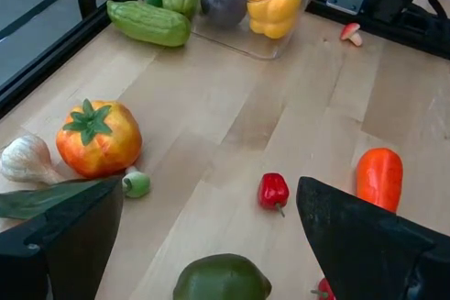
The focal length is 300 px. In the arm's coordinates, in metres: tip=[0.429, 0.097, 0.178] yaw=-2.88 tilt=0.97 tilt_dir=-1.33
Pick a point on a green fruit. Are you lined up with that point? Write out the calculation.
Green fruit: pixel (221, 277)
Spot straight below the gripper: (193, 273)
Gap right in the image: about 0.021 m
Gap up in the image: about -0.004 m
Image right, in the arm's axes = (cos(yaw), sin(yaw)) = (cos(-2.88), sin(-2.88)) = (-0.966, -0.259)
Image up, in the arm's axes = (-sin(yaw), cos(yaw)) = (0.259, -0.966)
Move = gap right * image right + gap up * image up = 0.021 * (-0.966, -0.259) + (-0.004) * (0.259, -0.966) = (-0.021, -0.002) m
New position = tip + move = (0.429, 0.097) + (-0.021, -0.002) = (0.408, 0.095) m
Length of the move = sqrt((-0.021)^2 + (-0.002)^2) = 0.021 m
Lined up (within 0.02 m)? 0.021 >= 0.02, so no
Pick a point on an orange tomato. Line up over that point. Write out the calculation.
Orange tomato: pixel (98, 140)
Spot straight below the gripper: (193, 273)
Gap right in the image: about -0.087 m
Gap up in the image: about 0.106 m
Image right, in the arm's axes = (cos(yaw), sin(yaw)) = (cos(-2.88), sin(-2.88)) = (-0.966, -0.259)
Image up, in the arm's axes = (-sin(yaw), cos(yaw)) = (0.259, -0.966)
Move = gap right * image right + gap up * image up = -0.087 * (-0.966, -0.259) + 0.106 * (0.259, -0.966) = (0.111, -0.080) m
New position = tip + move = (0.429, 0.097) + (0.111, -0.080) = (0.540, 0.017) m
Length of the move = sqrt(0.111^2 + (-0.080)^2) = 0.137 m
Lined up before the move (within 0.02 m)? 0.137 >= 0.02, so no
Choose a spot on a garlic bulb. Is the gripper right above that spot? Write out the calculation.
Garlic bulb: pixel (25, 166)
Spot straight below the gripper: (193, 273)
Gap right in the image: about -0.159 m
Gap up in the image: about 0.091 m
Image right, in the arm's axes = (cos(yaw), sin(yaw)) = (cos(-2.88), sin(-2.88)) = (-0.966, -0.259)
Image up, in the arm's axes = (-sin(yaw), cos(yaw)) = (0.259, -0.966)
Move = gap right * image right + gap up * image up = -0.159 * (-0.966, -0.259) + 0.091 * (0.259, -0.966) = (0.177, -0.047) m
New position = tip + move = (0.429, 0.097) + (0.177, -0.047) = (0.606, 0.050) m
Length of the move = sqrt(0.177^2 + (-0.047)^2) = 0.183 m
Lined up (within 0.02 m)? 0.183 >= 0.02, so no
